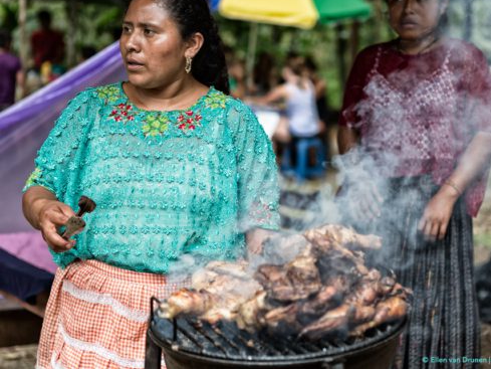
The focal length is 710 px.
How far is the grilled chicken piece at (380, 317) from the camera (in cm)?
226.4
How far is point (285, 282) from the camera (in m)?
2.285
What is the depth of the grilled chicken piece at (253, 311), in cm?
220.5
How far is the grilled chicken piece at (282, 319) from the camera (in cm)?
213.5
